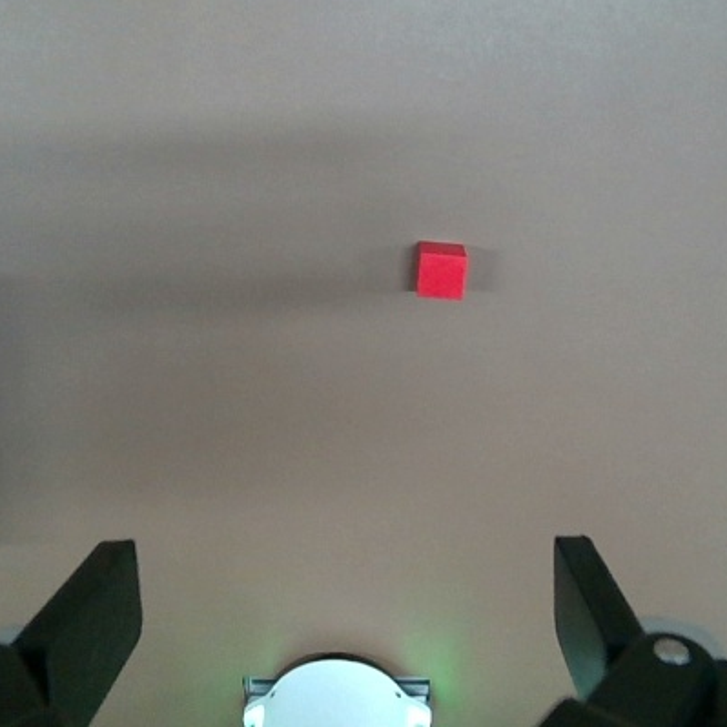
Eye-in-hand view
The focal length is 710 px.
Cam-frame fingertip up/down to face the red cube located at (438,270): up
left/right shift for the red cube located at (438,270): 1.9 inches to the right
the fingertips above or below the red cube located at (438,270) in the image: below
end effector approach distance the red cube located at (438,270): 14.6 inches
